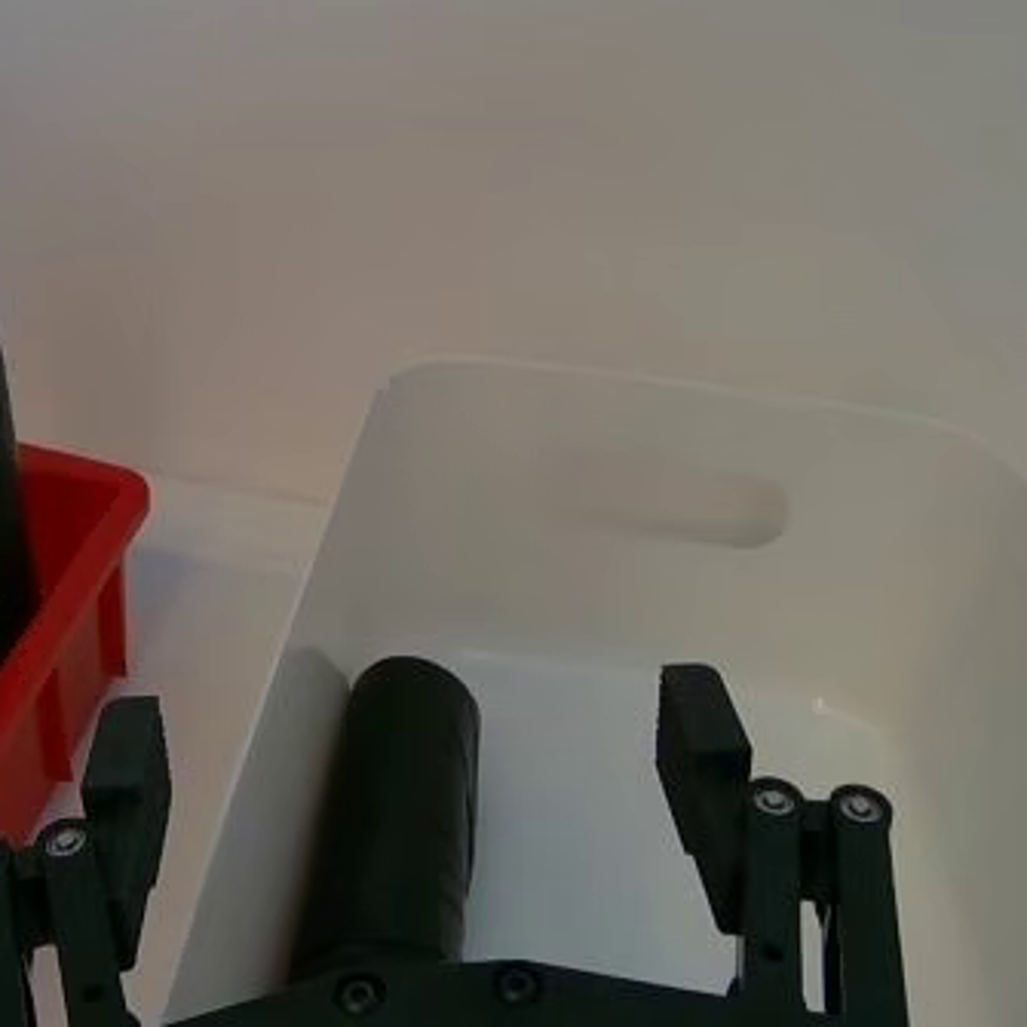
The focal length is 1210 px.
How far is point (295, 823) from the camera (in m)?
0.285
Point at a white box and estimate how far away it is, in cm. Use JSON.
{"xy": [550, 531], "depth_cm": 40.1}
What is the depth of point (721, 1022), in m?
0.110
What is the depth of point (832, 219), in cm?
40.3
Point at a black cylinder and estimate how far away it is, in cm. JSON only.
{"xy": [400, 801], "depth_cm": 31.0}
